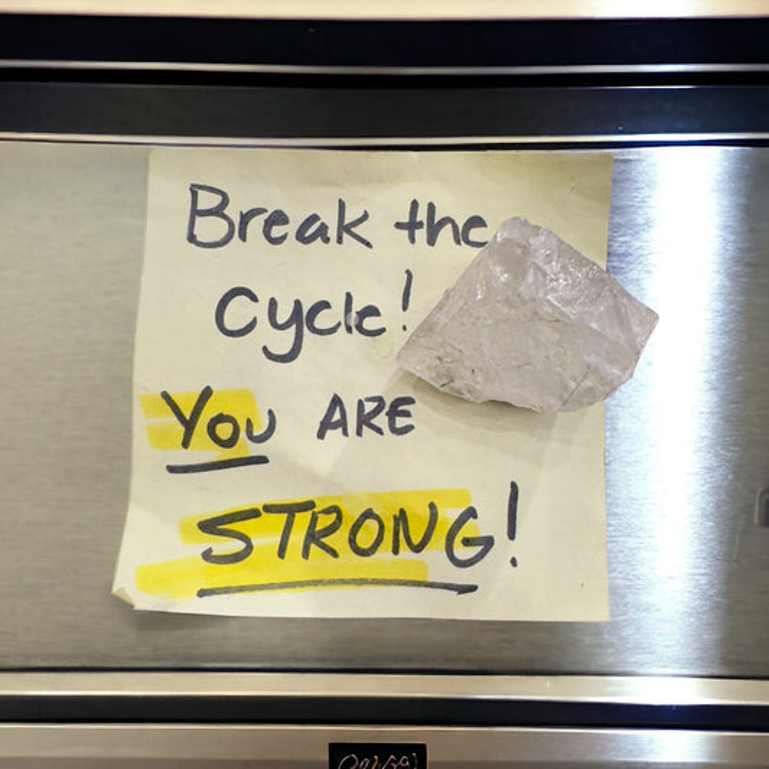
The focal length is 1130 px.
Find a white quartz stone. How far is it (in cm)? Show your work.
Position in the image: (531, 328)
Opposite edges: (410, 336), (655, 316)
Span in the image = sqrt((655 - 410)**2 + (336 - 316)**2) = 246 px
Real span ~ 3.9 cm
Depth = focal length * real span / span in the image = 1130 * 3.9 / 246 = 17.9 cm
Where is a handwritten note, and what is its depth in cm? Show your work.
Position in the image: (335, 400)
Opposite edges: (266, 153), (422, 616)
Span in the image = sqrt((422 - 266)**2 + (616 - 153)**2) = 489 px
Real span ~ 7.9 cm
Depth = focal length * real span / span in the image = 1130 * 7.9 / 489 = 18.3 cm
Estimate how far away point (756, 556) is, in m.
0.182
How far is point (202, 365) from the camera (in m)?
0.184
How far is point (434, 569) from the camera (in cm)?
18.2
